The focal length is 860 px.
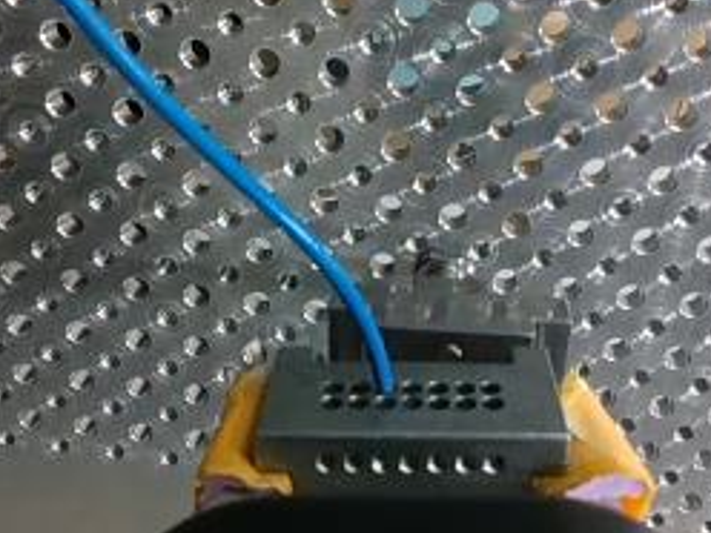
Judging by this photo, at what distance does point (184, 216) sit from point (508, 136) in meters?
0.104

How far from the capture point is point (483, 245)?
0.271 meters

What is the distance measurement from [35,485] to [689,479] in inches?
9.59

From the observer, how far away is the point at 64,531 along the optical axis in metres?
0.345

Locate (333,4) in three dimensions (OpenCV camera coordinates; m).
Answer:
(-0.006, -0.073, 0.244)

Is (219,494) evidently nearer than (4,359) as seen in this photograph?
Yes

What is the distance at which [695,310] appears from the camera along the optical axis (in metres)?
0.275

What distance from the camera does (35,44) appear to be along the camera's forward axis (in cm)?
25.6

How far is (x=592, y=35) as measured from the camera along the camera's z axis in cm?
23.8

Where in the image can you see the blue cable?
(213, 153)

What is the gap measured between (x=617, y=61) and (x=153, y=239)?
6.01 inches

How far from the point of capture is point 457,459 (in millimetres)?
112

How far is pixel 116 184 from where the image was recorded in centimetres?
27.4

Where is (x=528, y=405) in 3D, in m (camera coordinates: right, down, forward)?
(0.023, 0.019, 0.114)

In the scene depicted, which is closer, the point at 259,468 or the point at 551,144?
the point at 259,468

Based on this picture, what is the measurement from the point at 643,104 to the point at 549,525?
0.190 metres

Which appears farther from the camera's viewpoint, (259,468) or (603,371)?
(603,371)

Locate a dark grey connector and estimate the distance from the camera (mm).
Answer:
[414, 416], 114 mm

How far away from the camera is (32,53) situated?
258mm
